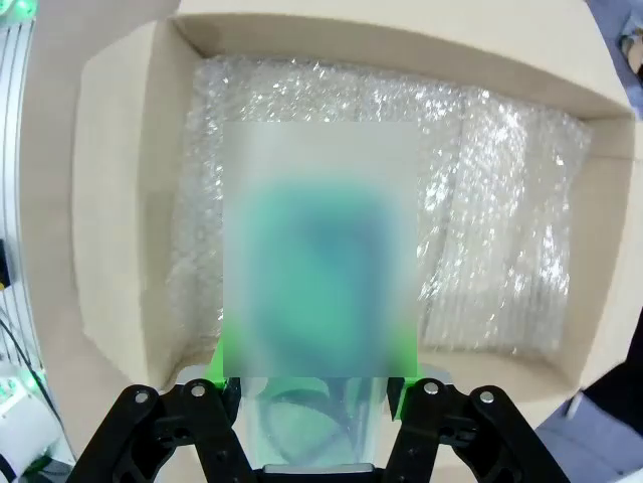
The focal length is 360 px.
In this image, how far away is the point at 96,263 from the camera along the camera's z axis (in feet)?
0.762

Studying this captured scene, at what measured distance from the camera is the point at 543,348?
301 mm

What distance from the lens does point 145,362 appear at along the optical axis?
0.703 feet

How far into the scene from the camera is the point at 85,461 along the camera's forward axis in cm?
6.6

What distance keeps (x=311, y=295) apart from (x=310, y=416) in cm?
5.0

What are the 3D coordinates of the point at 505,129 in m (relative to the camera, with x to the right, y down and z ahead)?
(0.164, -0.107, 0.285)

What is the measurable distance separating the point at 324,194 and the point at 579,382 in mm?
310

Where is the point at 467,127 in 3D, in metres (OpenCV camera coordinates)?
(0.125, -0.104, 0.283)

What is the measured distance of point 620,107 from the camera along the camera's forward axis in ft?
0.685

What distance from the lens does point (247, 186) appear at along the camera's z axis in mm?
108

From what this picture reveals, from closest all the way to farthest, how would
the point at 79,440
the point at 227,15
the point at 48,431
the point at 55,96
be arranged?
1. the point at 227,15
2. the point at 55,96
3. the point at 79,440
4. the point at 48,431

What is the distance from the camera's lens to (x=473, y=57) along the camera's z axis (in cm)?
20.7

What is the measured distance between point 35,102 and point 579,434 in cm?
252.1

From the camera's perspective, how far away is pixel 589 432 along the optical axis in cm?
155.2

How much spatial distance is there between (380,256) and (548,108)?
0.276 m

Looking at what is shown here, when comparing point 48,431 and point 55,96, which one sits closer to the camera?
point 55,96

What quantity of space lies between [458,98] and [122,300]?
0.992 feet

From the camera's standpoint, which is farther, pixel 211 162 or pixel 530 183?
pixel 530 183

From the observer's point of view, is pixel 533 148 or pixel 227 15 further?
pixel 533 148

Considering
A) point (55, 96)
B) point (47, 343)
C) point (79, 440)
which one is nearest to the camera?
point (55, 96)

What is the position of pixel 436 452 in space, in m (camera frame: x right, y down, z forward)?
(0.028, 0.049, 0.075)

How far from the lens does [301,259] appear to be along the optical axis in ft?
0.366

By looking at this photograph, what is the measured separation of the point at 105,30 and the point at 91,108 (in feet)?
0.373
